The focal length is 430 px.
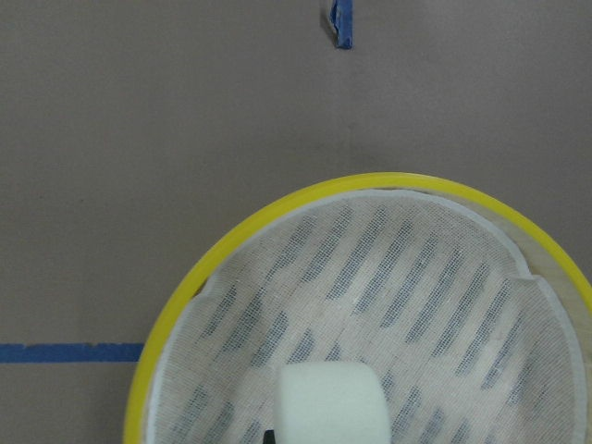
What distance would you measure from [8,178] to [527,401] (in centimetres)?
29.5

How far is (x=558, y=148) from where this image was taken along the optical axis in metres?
0.27

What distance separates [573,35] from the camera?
10.82 inches

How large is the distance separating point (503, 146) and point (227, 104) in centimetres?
16.7

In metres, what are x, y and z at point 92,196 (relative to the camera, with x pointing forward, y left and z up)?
(0.232, 0.110, 0.015)

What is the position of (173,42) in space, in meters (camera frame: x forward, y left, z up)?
(0.243, 0.070, 0.103)

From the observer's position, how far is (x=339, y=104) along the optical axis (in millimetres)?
251

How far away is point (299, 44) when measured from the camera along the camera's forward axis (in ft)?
0.83

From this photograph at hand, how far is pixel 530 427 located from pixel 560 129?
176 mm

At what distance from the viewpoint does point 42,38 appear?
0.23 meters

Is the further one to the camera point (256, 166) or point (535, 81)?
point (535, 81)

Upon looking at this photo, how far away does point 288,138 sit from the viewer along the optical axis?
0.25 metres

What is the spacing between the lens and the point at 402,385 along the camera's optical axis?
217 millimetres

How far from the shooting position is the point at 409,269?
221 mm

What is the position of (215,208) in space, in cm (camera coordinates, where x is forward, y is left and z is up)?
(23.9, 4.5, 0.9)

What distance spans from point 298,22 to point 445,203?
13.7cm

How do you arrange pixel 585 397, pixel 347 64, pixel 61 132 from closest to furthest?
1. pixel 585 397
2. pixel 61 132
3. pixel 347 64

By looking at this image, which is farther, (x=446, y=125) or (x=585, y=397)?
(x=446, y=125)

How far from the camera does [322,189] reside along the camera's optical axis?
7.38 inches

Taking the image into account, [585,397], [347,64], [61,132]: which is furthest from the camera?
[347,64]

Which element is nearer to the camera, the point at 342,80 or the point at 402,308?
the point at 402,308

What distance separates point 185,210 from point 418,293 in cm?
13.2

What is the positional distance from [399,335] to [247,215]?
103mm
